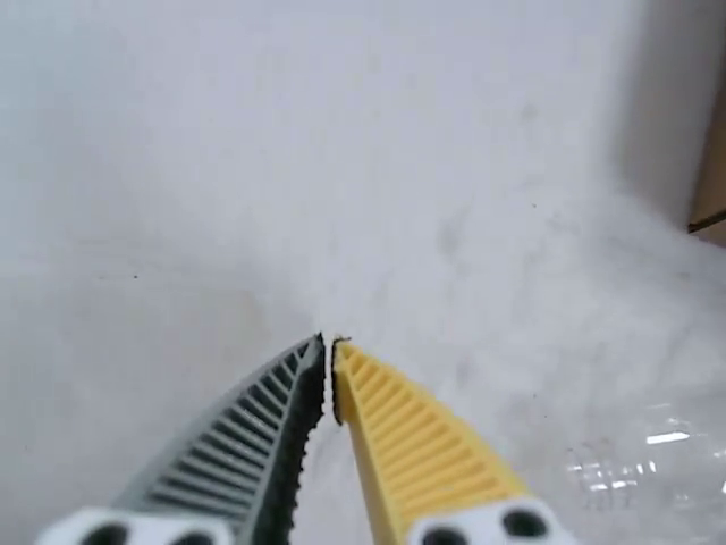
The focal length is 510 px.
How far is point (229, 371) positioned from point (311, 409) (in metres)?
0.076

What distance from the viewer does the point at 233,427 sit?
9.5 cm

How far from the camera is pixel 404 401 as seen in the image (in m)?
0.109

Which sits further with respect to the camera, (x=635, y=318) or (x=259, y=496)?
(x=635, y=318)

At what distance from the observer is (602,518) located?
16.5 cm

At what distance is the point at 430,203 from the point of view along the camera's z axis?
19.2 cm

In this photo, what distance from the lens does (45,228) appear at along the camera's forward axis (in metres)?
0.194

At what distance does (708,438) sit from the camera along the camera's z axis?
17.0 cm

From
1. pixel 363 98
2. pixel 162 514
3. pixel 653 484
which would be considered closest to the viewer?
pixel 162 514

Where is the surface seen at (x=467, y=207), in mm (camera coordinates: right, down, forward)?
(39, -25, 192)

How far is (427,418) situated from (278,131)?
13.7 centimetres

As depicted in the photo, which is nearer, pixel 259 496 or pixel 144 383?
pixel 259 496

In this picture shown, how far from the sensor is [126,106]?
8.05 inches

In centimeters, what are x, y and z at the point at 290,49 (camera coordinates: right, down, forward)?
(-3.0, -9.1, 20.8)

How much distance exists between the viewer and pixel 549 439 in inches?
6.73

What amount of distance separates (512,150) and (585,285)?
0.058 meters

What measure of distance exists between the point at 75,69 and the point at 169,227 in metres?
0.080

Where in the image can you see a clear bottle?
[635,466]
